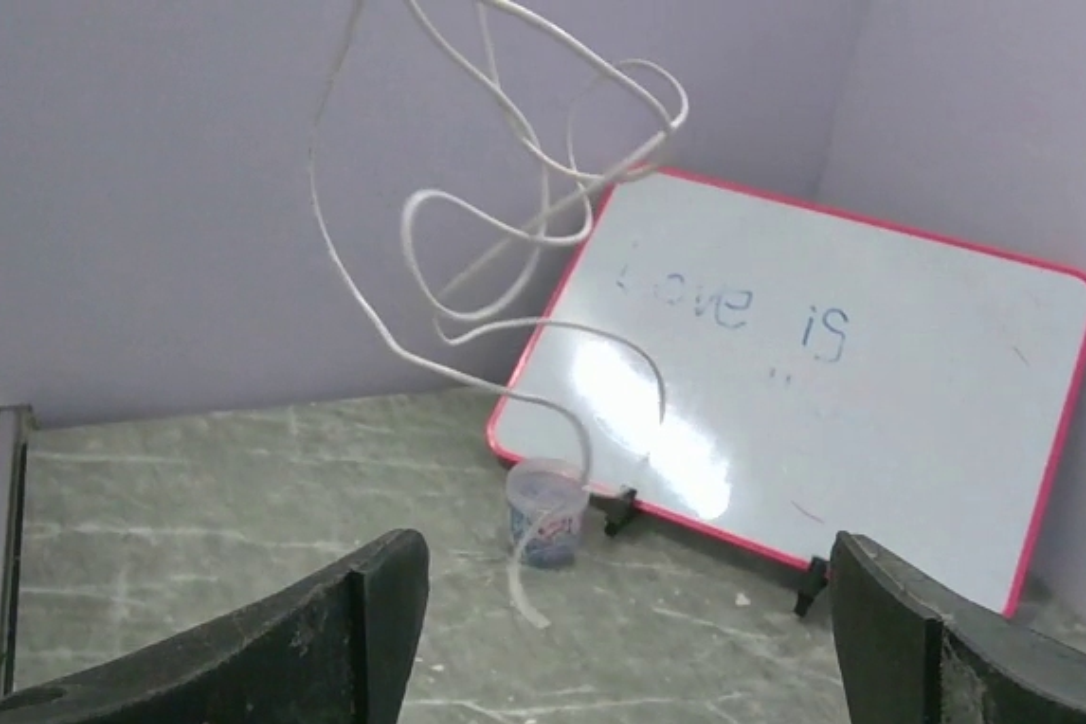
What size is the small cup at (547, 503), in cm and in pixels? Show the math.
Physical span ≈ 7.7 cm
Edges: (547, 459), (547, 567)
Span in pixels = 567 - 459 = 108 px
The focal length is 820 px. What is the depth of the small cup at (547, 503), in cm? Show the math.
Depth = focal length × physical span / span in pixels = 820 × 7.7 / 108 = 58.5 cm
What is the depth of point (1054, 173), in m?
0.652
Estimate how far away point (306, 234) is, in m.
0.640
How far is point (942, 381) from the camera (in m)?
0.627
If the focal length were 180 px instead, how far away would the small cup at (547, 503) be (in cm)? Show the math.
Depth = focal length × physical span / span in pixels = 180 × 7.7 / 108 = 12.8 cm
